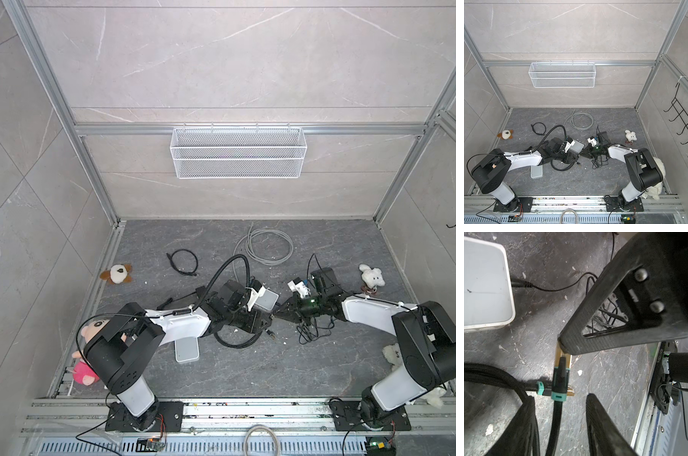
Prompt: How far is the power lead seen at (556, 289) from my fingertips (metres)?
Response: 0.13 m

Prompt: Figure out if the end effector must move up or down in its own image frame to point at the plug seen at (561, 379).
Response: up

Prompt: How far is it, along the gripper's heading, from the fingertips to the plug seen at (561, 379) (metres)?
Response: 0.01 m

